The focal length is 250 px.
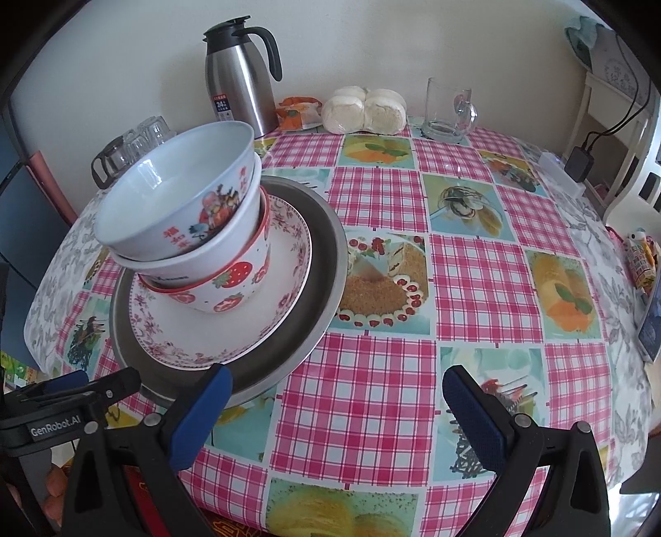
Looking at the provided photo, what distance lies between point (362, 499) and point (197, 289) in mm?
187

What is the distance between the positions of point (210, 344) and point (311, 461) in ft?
0.392

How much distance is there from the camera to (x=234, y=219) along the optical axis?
12.0cm

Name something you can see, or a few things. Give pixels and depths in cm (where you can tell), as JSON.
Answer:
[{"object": "strawberry bowl", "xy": [235, 284], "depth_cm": 15.7}, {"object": "glass pot", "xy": [132, 144]}, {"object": "floral plate", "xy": [231, 326], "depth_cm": 18.5}, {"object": "glass mug", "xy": [448, 110]}, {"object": "metal plate", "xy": [322, 264], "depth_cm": 18.6}, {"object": "steel thermos jug", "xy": [242, 78]}]

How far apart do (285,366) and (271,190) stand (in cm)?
17.4

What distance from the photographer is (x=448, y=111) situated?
0.328 metres

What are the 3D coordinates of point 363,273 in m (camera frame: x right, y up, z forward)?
(0.027, 0.017, 0.243)

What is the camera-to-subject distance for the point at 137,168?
0.128 m

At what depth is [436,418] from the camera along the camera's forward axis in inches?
6.68

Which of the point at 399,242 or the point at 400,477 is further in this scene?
the point at 399,242

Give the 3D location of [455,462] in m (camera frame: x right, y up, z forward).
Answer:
(0.093, -0.133, 0.148)

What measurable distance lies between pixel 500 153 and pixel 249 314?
1.663 ft

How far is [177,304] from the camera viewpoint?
19.8 cm

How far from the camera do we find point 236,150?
13.5cm

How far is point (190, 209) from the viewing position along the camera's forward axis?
0.093m

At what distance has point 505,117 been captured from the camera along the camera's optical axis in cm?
39.8

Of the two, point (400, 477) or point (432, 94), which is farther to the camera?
point (432, 94)

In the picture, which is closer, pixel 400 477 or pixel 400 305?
pixel 400 477
